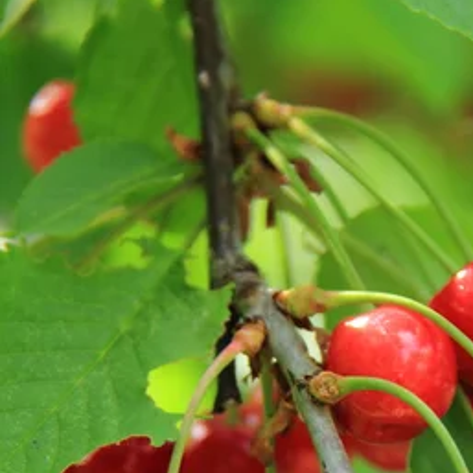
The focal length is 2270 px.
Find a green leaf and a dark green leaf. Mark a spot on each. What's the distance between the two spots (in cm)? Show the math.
Green leaf: at (140, 57), depth ~ 40.4 cm
Dark green leaf: at (92, 186), depth ~ 36.7 cm
Difference across the image ~ 2.7 cm
Depth difference = 40.4 - 36.7 = 3.7 cm
Straight-line distance = sqrt(difference across the image**2 + depth difference**2) = sqrt(2.7**2 + 3.7**2) = 4.6 cm
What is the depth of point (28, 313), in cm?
34.1
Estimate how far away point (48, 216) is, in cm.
36.4
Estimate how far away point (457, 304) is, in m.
0.35
